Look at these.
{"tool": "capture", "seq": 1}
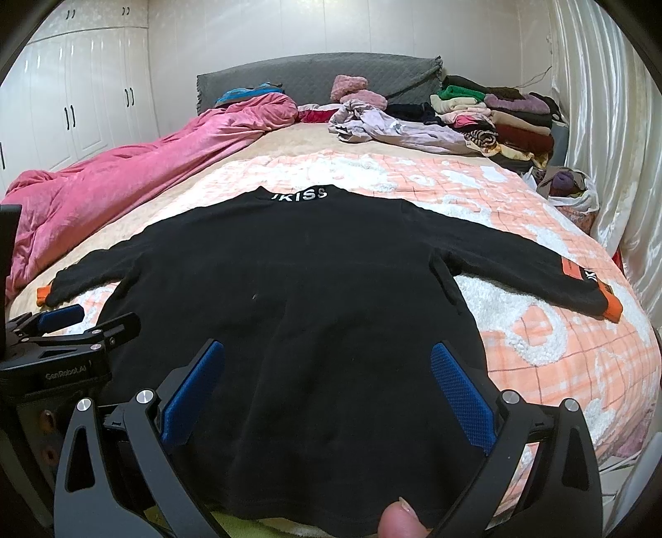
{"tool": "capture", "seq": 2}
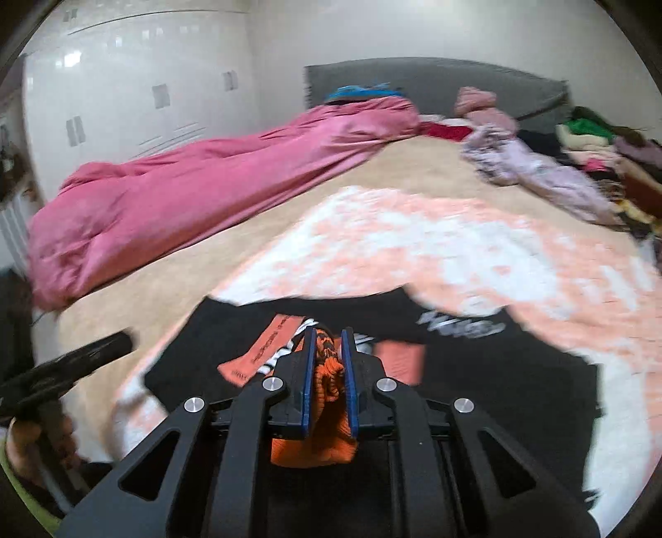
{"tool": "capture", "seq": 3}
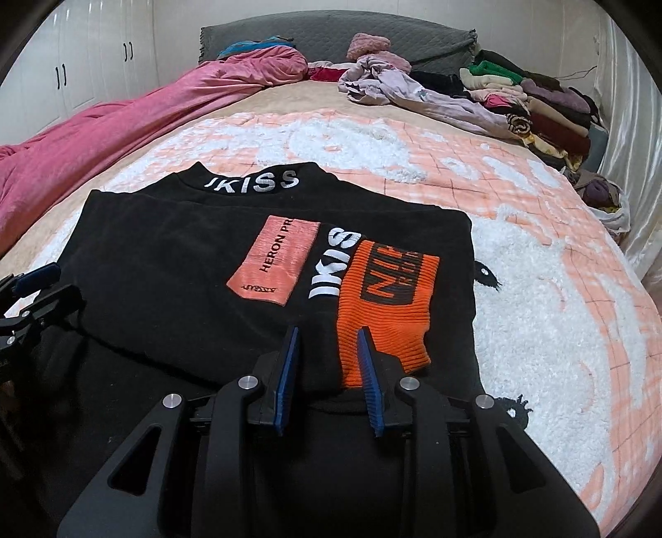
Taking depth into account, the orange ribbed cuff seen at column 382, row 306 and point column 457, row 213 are 116 mm apart.
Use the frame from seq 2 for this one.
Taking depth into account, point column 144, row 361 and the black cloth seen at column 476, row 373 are 401 mm apart.
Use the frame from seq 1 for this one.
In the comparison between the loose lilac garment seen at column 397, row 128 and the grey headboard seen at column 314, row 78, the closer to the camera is the loose lilac garment.
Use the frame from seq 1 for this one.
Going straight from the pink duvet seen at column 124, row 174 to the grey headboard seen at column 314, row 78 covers 1777 mm.
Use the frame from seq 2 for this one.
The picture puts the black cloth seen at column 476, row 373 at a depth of 202 mm.
